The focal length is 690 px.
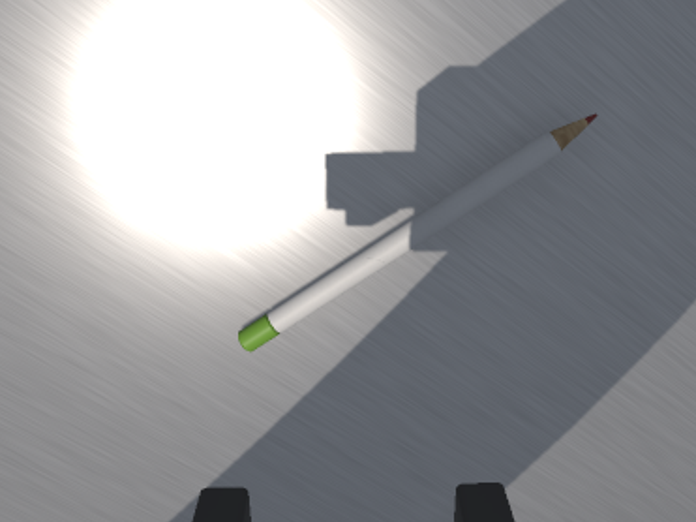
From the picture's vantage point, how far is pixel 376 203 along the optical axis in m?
0.236

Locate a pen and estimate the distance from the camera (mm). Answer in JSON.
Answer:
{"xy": [411, 233], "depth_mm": 231}

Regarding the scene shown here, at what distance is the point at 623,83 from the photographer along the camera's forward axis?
0.728ft

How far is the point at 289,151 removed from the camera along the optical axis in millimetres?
229

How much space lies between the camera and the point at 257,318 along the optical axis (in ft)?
0.824

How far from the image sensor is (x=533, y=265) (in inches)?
9.64

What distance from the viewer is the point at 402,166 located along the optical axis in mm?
231

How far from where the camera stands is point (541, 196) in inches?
9.27

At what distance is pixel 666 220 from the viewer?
0.239 metres
